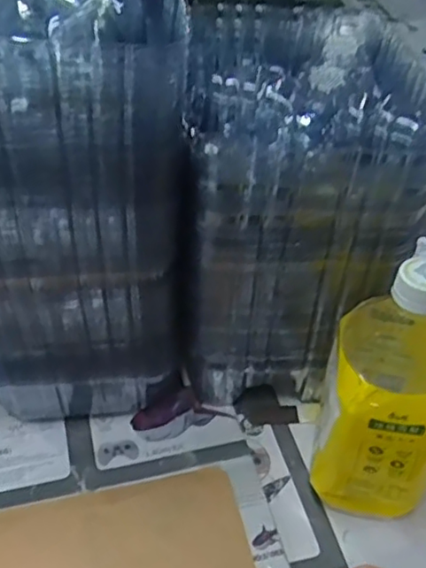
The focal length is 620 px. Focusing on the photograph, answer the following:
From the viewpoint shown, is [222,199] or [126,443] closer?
[222,199]

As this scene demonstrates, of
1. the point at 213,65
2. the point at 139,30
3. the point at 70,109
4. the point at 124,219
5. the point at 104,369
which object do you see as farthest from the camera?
the point at 213,65

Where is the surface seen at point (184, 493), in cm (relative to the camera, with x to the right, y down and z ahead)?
(-2.1, 15.6, 45.3)

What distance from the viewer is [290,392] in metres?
0.527

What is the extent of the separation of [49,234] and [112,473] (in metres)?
0.202

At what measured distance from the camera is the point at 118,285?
1.314ft

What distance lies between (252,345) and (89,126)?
0.208 m

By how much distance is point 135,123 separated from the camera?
0.321 m

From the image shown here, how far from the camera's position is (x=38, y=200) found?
0.347 metres

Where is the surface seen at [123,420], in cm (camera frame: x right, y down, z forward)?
(-7.4, 11.3, 50.4)

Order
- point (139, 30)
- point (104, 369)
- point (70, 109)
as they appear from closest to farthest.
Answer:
point (70, 109) → point (139, 30) → point (104, 369)

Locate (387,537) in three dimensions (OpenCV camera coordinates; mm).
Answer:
(126, 184, 434)

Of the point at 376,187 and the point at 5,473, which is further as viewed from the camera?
the point at 5,473

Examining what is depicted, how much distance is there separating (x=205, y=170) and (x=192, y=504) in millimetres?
242

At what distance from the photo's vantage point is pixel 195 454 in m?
0.479

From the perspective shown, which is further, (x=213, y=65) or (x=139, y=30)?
(x=213, y=65)

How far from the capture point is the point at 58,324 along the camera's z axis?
0.414m

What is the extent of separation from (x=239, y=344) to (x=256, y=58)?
23.5 centimetres

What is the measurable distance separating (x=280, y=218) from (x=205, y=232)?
4.7 centimetres

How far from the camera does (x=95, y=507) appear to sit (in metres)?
0.443

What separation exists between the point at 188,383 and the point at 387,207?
0.239 meters

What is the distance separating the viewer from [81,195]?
0.348 meters

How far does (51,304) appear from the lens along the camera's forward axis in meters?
0.402
